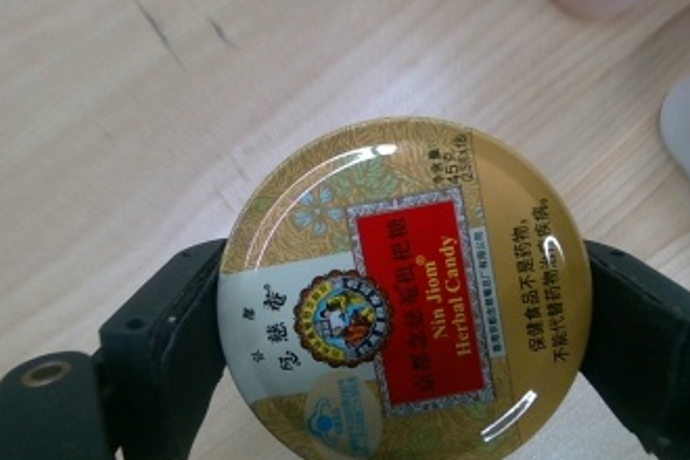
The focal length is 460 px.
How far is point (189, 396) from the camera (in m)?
0.07
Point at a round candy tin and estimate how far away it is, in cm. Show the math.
Location: (406, 297)
Edge pixels: (218, 302), (590, 302)
Size in the image = 590 - 218 = 372 px
True size ≈ 6.6 cm
Depth = focal length · true size / size in the image = 460 · 6.6 / 372 = 8.2 cm
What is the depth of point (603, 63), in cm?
18.3
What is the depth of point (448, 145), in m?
0.08
